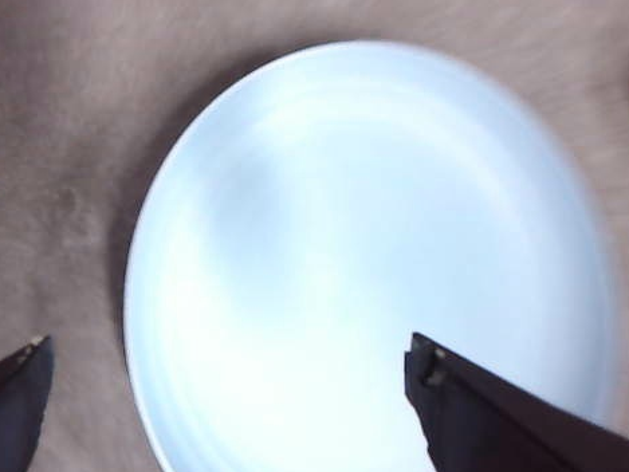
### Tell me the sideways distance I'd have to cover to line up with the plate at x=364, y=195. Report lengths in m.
Roughly 0.06 m right for the plate at x=364, y=195.

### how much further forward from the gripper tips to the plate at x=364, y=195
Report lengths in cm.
Roughly 13 cm ahead of the tips.

